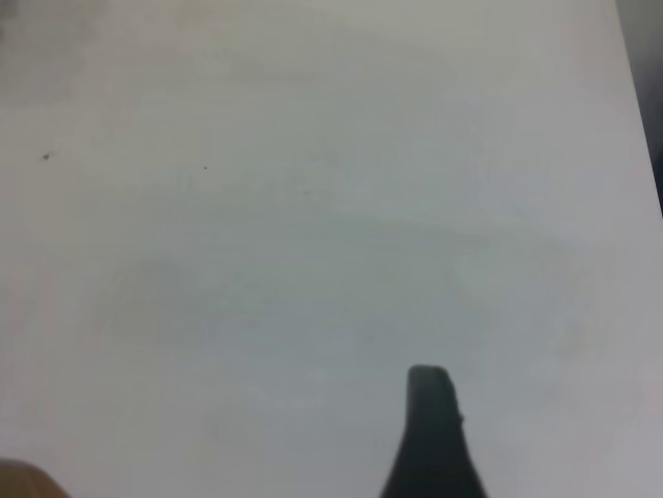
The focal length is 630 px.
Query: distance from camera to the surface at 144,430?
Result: Approx. 421mm
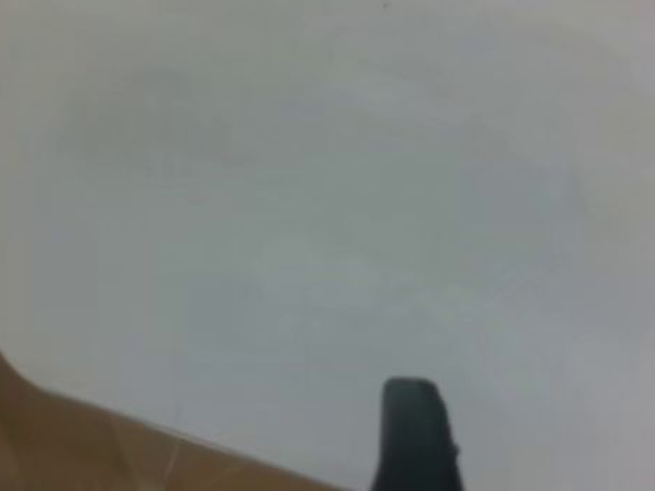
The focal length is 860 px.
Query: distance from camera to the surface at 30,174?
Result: Approx. 435mm
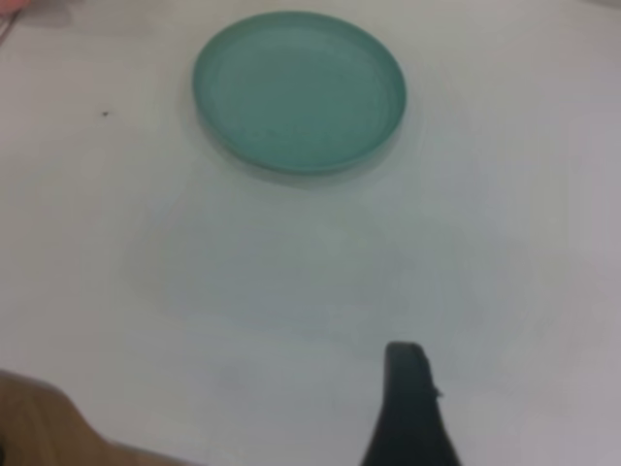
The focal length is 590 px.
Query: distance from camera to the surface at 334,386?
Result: Approx. 433mm
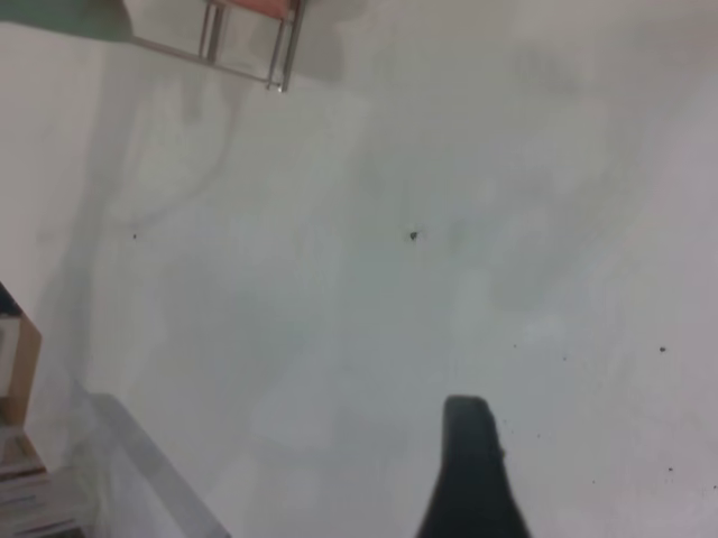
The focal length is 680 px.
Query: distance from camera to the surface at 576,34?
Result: Approx. 284mm
